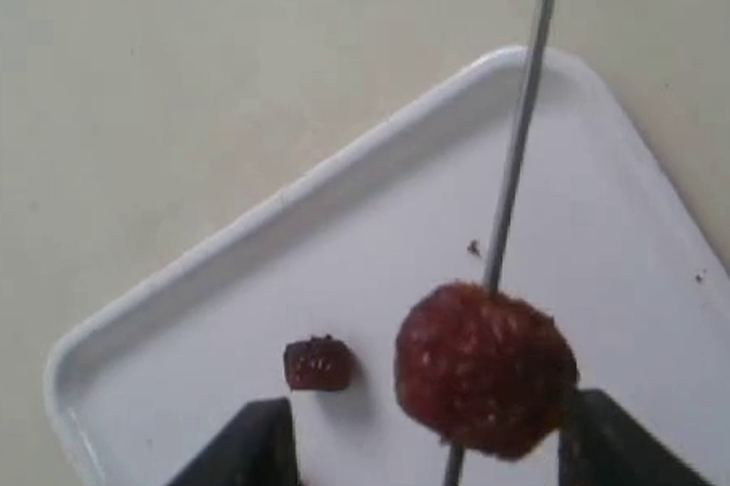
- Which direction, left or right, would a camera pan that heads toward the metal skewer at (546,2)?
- right
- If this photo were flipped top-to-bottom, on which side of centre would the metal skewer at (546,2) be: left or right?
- right
